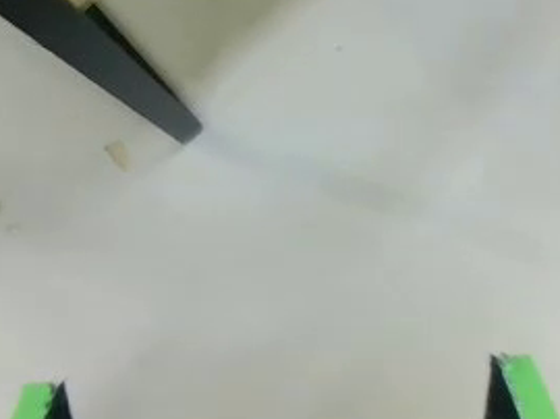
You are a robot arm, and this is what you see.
The camera sees the spot at pixel <44, 249> at a depth of 30.1 cm.
The vector from the spot at pixel <185, 11> to the spot at pixel <206, 386> has a length of 15.2 cm.
The actual distance between the spot at pixel <451, 36> and the spot at pixel <202, 206> is close to 12.0 cm.
The spot at pixel <505, 258> lies at a distance from the spot at pixel <44, 249> of about 18.5 cm.
The spot at pixel <137, 191> appears at a camera distance of 29.9 cm.
The spot at pixel <202, 206> lies at roughly 29.7 cm from the camera.
By my estimate, the spot at pixel <451, 36> is 29.1 cm from the camera.
The range from the camera to the spot at pixel <206, 386> is 29.3 cm.
